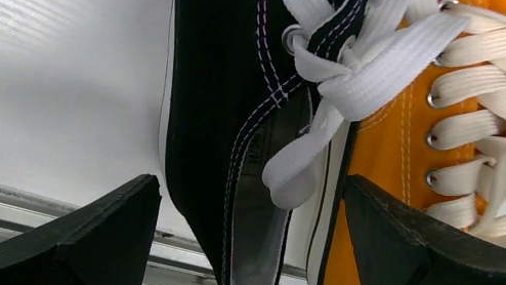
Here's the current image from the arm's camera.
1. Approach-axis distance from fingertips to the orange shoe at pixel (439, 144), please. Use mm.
18 millimeters
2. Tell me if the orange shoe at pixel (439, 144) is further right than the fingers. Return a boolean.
True
